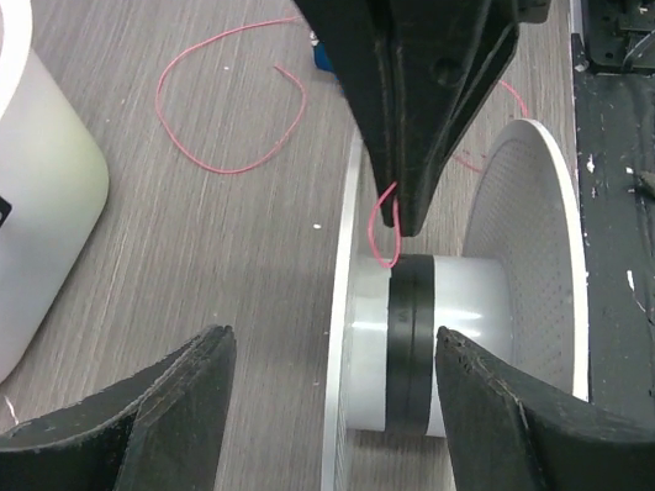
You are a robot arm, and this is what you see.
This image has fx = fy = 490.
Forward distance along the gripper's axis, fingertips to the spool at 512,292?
0.033 meters.
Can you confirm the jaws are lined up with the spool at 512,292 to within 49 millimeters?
No.
